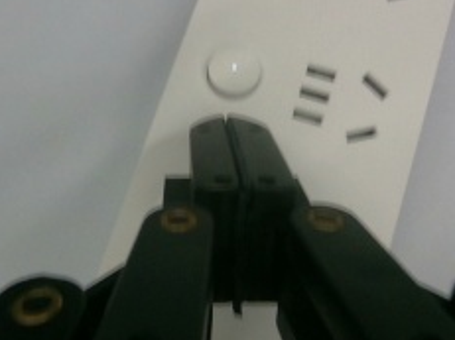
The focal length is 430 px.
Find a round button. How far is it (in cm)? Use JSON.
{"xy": [233, 69], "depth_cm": 12.1}
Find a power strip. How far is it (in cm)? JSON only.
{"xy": [310, 54], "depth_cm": 12.1}
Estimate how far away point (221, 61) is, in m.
0.12
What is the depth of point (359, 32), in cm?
12.1
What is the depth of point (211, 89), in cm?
12.2
